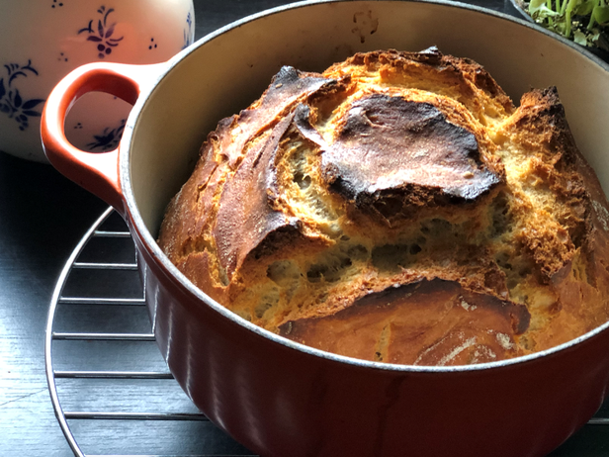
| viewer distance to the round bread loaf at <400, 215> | 18.0 inches |
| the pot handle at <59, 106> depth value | 18.6 inches |
